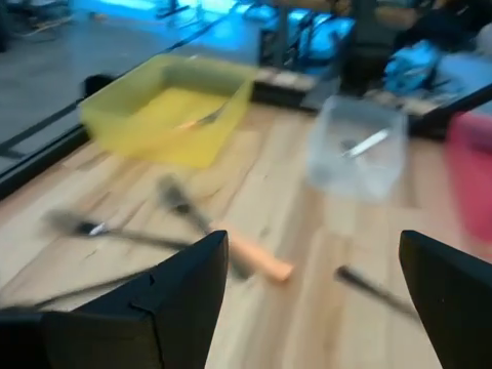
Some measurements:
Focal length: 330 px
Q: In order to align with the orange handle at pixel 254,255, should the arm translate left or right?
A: left
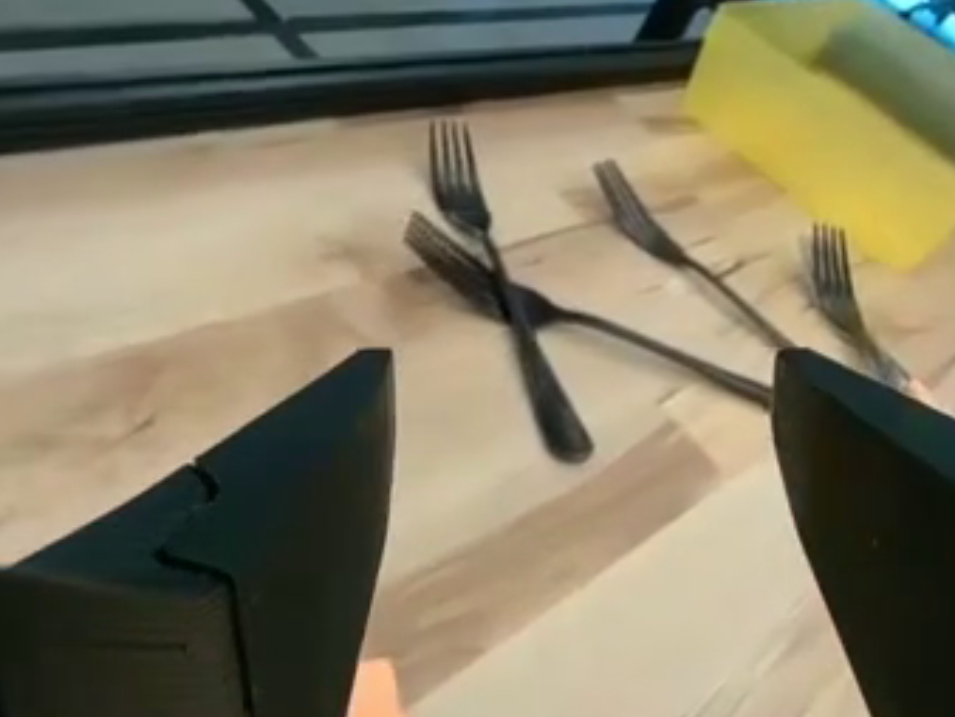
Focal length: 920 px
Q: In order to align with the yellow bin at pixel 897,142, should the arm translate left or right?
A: right
